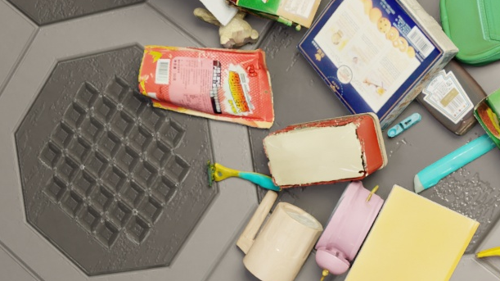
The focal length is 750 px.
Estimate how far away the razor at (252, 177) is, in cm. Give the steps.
Opposite edges: (207, 172), (273, 180)
Physical size across the view: about 10.5 cm
Size in pixels = sqrt((273 - 207)^2 + (180 - 172)^2) = 66 px
Depth = focal length * physical size / size in pixels = 750 * 10.5 / 66 = 119.3 cm
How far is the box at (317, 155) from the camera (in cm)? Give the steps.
Opposite edges: (268, 162), (384, 143)
Physical size across the view: about 17.1 cm
Size in pixels = sqrt((384 - 268)^2 + (162 - 143)^2) = 118 px
Depth = focal length * physical size / size in pixels = 750 * 17.1 / 118 = 108.7 cm
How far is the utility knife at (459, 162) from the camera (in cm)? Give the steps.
Opposite edges: (413, 187), (491, 138)
Physical size across the view: about 13.3 cm
Size in pixels = sqrt((491 - 413)^2 + (187 - 138)^2) = 92 px
Depth = focal length * physical size / size in pixels = 750 * 13.3 / 92 = 108.4 cm
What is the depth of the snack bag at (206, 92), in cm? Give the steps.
Opposite edges: (138, 86), (272, 91)
Physical size across the view: about 20.7 cm
Size in pixels = sqrt((272 - 138)^2 + (91 - 86)^2) = 134 px
Depth = focal length * physical size / size in pixels = 750 * 20.7 / 134 = 115.9 cm
